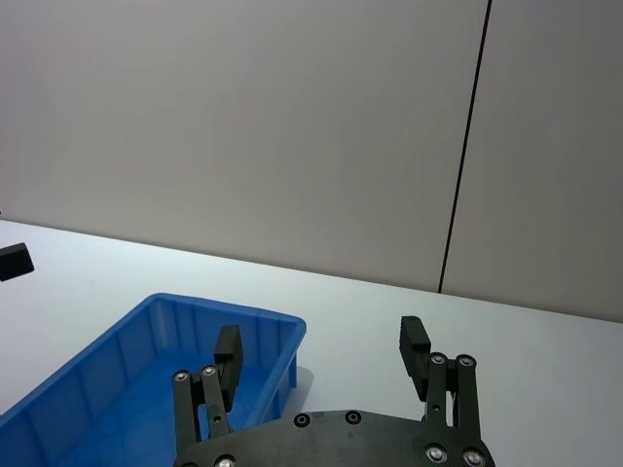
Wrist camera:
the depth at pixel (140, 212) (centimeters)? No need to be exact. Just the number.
67
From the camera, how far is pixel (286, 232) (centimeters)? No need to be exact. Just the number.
61
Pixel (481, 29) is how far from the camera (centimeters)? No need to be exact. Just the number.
43
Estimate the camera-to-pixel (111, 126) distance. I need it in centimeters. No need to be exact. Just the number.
61
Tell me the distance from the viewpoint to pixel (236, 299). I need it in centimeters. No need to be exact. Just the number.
54
